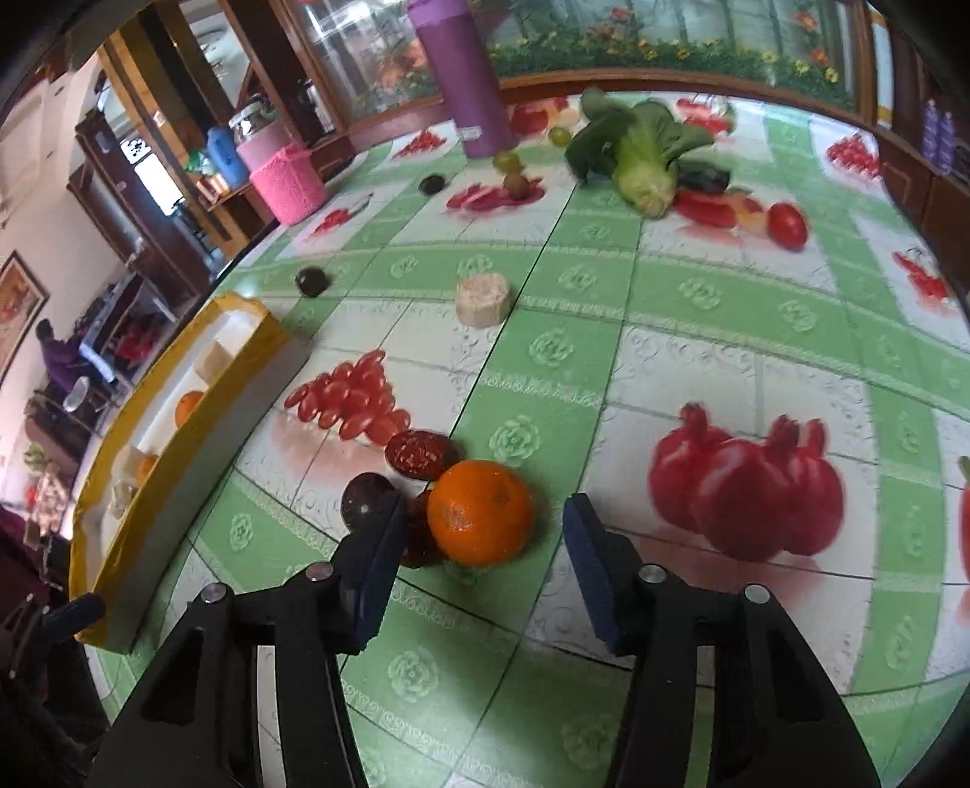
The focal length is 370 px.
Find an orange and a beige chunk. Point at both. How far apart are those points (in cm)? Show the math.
Orange: pixel (479, 507), depth ~ 10.8 cm
Beige chunk: pixel (483, 299), depth ~ 18.1 cm
Gap in the image plane ~ 8.3 cm
Depth gap = 18.1 - 10.8 = 7.3 cm
Distance = sqrt(gap in the image plane**2 + depth gap**2) = sqrt(8.3**2 + 7.3**2) = 11.1 cm
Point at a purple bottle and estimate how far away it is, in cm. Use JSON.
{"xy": [479, 121], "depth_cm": 31.1}
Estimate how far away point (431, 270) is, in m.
0.236
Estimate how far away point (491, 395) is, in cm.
16.6
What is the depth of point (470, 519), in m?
0.108
